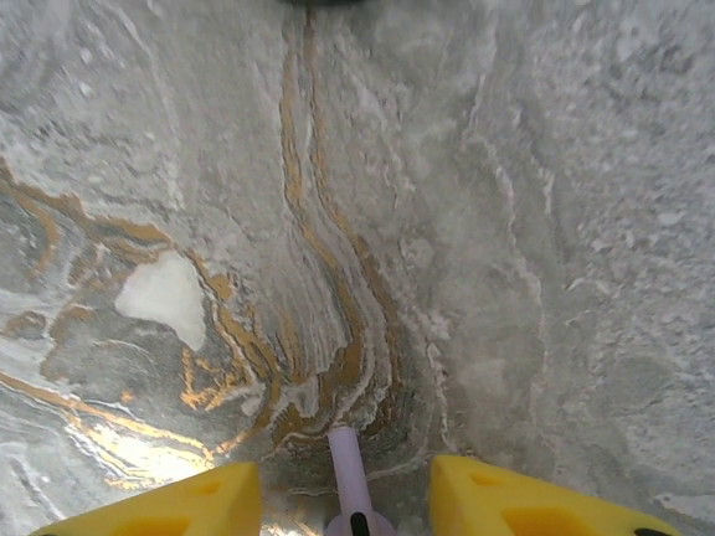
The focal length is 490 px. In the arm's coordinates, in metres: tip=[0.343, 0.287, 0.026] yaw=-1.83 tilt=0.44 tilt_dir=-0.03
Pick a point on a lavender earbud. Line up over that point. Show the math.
Lavender earbud: pixel (350, 527)
Spot straight below the gripper: (344, 481)
Gap right in the picture ≈ 0.002 m
Gap up in the picture ≈ -0.006 m
Picture right, in the arm's axes = (cos(yaw), sin(yaw)) = (cos(-1.83), sin(-1.83)) = (-0.256, -0.967)
Picture up, in the arm's axes = (-sin(yaw), cos(yaw)) = (0.967, -0.256)
Move = gap right × picture right + gap up × picture up = 0.002 × (-0.256, -0.967) + (-0.006) × (0.967, -0.256) = (-0.006, 0.000) m
Goal = tip + move = (0.343, 0.287) + (-0.006, 0.000) = (0.337, 0.287) m
Length of the move = √((-0.006)² + 0.000²) = 0.006 m
Lined up to begin with (within 0.02 m)? 0.006 < 0.02, so yes
